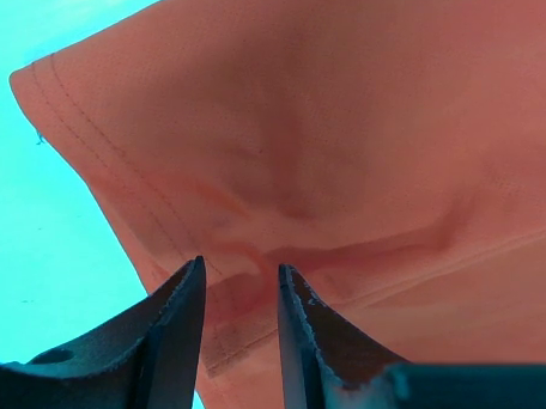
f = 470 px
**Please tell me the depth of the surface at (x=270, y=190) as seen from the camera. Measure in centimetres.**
The camera is 17.1 centimetres from the surface at (x=270, y=190).

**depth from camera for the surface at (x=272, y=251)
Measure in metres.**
I'd estimate 0.183 metres.

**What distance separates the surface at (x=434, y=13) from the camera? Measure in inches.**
It's roughly 5.8 inches from the lens.

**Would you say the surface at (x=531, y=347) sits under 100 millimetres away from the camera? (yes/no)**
no

